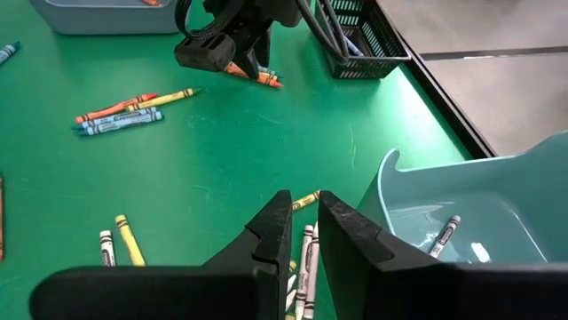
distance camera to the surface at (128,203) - 284 mm.
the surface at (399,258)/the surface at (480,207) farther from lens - The surface at (480,207).
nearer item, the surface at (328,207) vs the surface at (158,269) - The surface at (158,269).
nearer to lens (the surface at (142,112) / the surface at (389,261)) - The surface at (389,261).
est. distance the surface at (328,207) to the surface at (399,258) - 31 mm.
